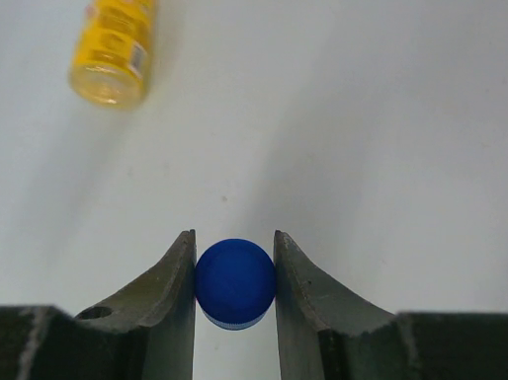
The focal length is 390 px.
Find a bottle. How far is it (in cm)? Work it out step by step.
Pixel: (110, 69)
Endpoints: (84, 27), (151, 34)
Span in pixels = sqrt((151 - 84)^2 + (34 - 27)^2) = 67 px
Real span: about 6.5 cm
Distance = focal length * real span / span in pixels = 390 * 6.5 / 67 = 37.8 cm
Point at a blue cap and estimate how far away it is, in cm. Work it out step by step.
Pixel: (234, 273)
Endpoints: (235, 239), (235, 329)
Span in pixels = 329 - 239 = 90 px
Real span: about 3.1 cm
Distance = focal length * real span / span in pixels = 390 * 3.1 / 90 = 13.4 cm
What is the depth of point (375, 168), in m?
0.316
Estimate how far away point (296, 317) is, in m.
0.073
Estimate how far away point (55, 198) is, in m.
0.400
